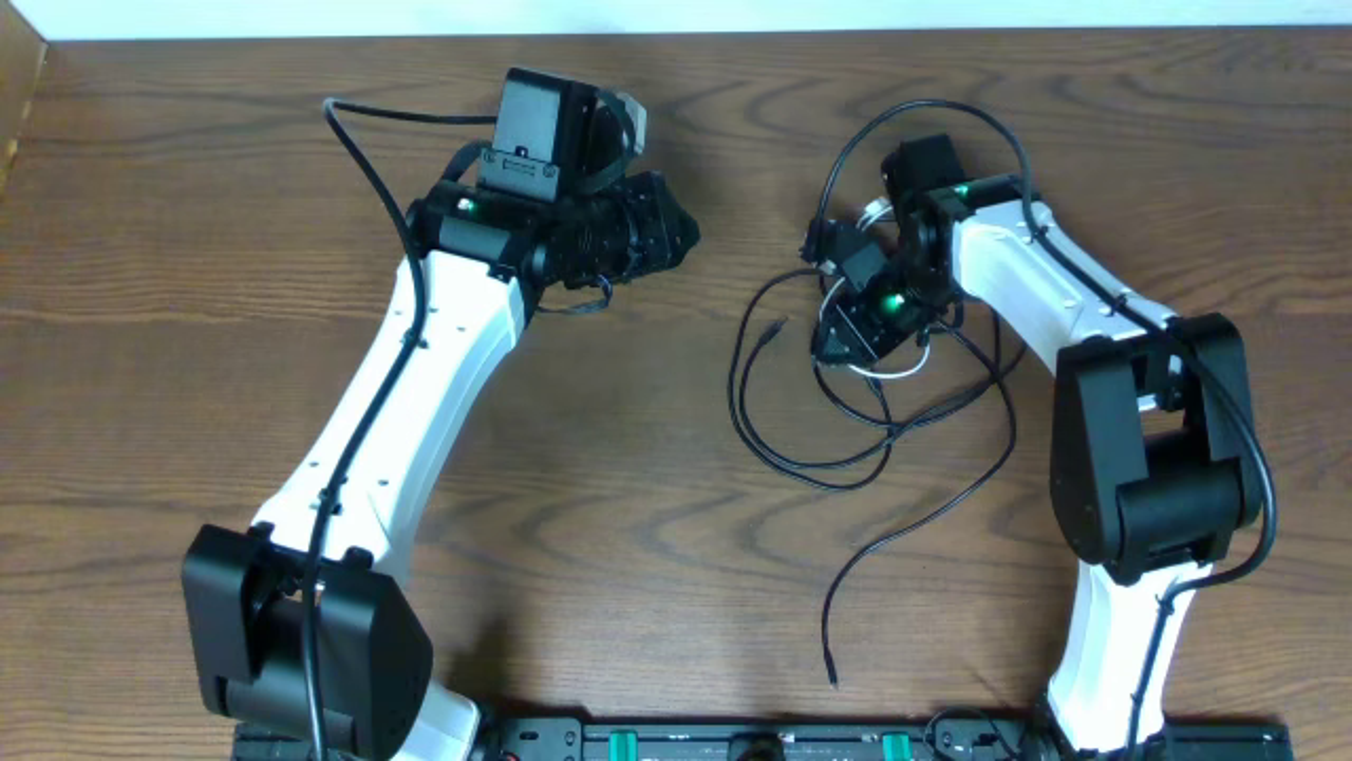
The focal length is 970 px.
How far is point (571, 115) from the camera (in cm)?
59.0
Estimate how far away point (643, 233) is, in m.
0.680
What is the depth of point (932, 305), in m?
0.790
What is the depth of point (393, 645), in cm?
44.2
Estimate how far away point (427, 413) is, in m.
0.472
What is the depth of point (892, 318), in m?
0.819
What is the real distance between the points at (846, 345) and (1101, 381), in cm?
44.0
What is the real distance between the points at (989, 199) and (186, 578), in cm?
54.6
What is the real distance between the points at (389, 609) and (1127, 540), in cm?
37.9
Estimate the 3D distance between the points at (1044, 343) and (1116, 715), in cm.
25.6
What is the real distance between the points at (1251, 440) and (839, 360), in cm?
42.0
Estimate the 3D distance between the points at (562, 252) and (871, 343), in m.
0.345
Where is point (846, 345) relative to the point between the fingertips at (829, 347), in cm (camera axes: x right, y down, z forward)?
1.7, -0.2, 0.2
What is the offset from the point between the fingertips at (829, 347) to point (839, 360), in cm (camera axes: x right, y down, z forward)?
0.4, 1.3, -3.6
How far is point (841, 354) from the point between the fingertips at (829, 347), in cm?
4.2
